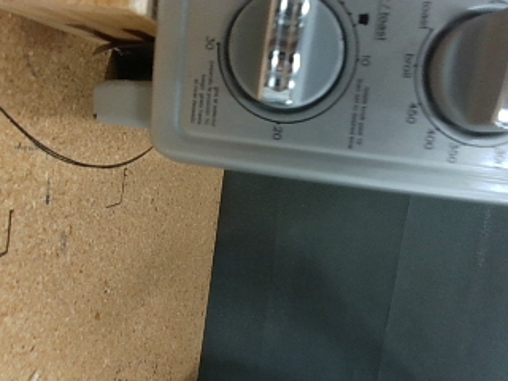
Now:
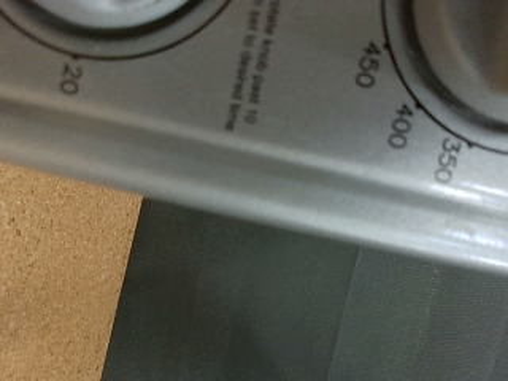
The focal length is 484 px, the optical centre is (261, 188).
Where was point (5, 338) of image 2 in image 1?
[151, 287]
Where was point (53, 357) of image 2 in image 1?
[177, 302]
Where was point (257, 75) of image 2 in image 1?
[360, 122]
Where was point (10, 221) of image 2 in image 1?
[152, 201]
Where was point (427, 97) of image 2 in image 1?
[441, 124]
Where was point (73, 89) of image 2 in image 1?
[279, 137]
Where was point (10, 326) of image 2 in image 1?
[154, 277]
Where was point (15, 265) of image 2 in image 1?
[155, 233]
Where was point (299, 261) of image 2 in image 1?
[358, 215]
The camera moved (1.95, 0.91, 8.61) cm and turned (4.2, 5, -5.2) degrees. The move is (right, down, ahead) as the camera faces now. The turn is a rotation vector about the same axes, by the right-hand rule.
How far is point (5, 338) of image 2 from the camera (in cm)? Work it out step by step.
In image 1: (151, 287)
Lens distortion: small
Corrected for the turn = (151, 287) rotated by (-4.2, -5, 5.2) degrees = (93, 315)
Disparity in x = 93 - 5 = 88 px
Pixels from centre = 93 - 261 = -168 px
Depth = (focal length * move right - pixels from centre * move ahead) / disparity = (484 * 1.95 - (-168) * 8.61) / 88 = (943.8 - (-1446.48)) / 88 = 2390.28 / 88 = 27.2 cm
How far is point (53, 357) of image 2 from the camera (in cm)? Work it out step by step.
In image 1: (177, 302)
Lens distortion: small
Corrected for the turn = (177, 302) rotated by (-4.2, -5, 5.2) degrees = (118, 332)
Disparity in x = 118 - 53 = 65 px
Pixels from centre = 118 - 261 = -143 px
Depth = (focal length * move right - pixels from centre * move ahead) / disparity = (484 * 1.95 - (-143) * 8.61) / 65 = (943.8 - (-1231.23)) / 65 = 2175.03 / 65 = 33.5 cm
